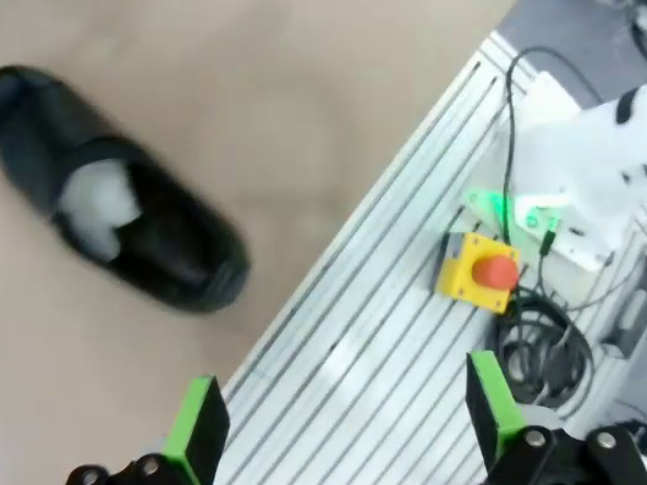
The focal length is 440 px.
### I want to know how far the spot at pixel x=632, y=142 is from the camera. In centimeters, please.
32.4 centimeters

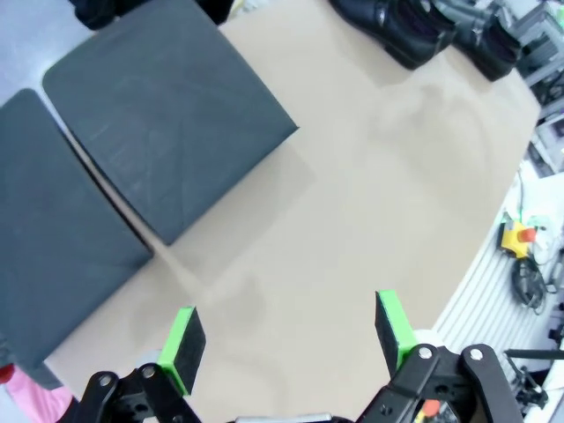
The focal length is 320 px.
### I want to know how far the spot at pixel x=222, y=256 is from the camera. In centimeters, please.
40.1 centimeters

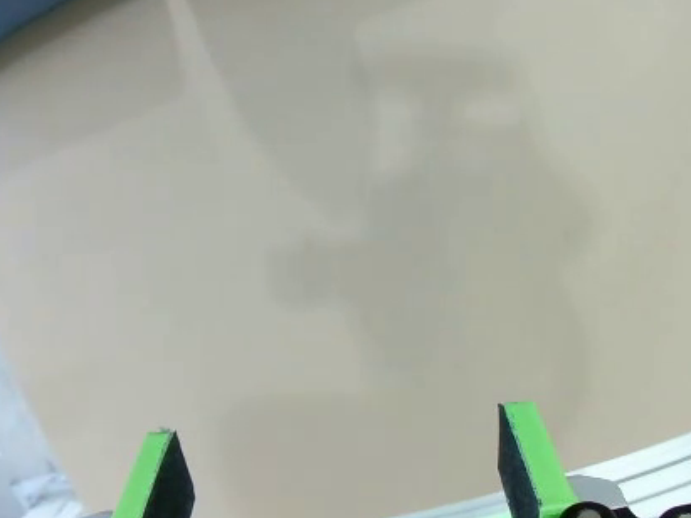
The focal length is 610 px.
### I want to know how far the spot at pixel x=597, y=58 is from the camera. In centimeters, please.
30.5 centimeters

